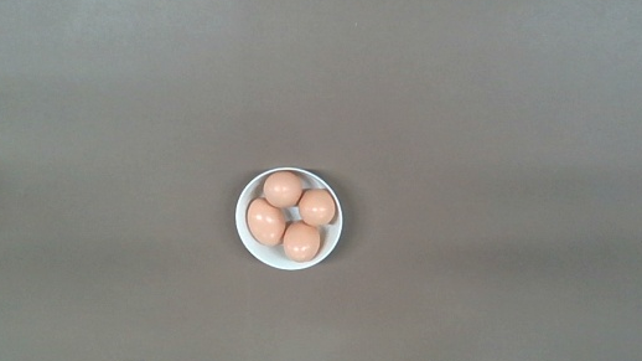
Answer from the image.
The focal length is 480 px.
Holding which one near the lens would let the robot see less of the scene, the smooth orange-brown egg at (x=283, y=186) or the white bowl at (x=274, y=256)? The white bowl
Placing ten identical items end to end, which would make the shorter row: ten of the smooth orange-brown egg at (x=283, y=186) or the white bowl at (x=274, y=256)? The smooth orange-brown egg
